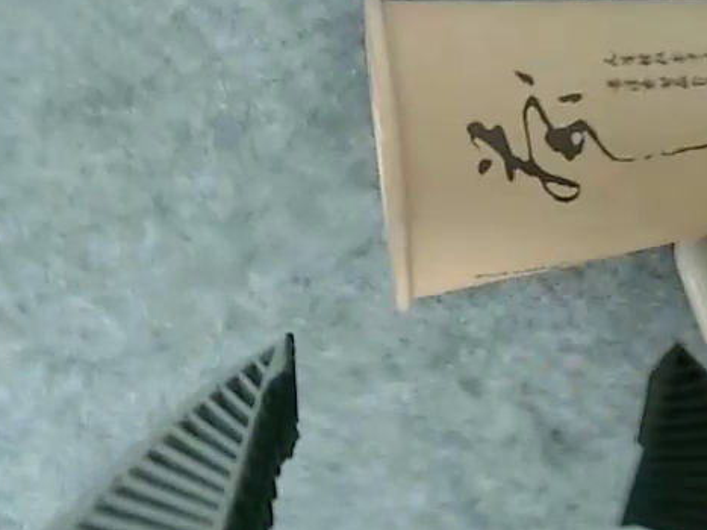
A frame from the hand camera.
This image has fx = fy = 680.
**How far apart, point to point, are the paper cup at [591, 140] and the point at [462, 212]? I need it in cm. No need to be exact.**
3

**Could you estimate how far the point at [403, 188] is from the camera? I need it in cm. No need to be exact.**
12

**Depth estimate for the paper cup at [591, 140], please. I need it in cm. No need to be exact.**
12

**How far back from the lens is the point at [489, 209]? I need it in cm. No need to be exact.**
12

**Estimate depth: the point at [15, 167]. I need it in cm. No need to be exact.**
21

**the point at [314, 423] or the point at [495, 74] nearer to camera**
point at [495, 74]

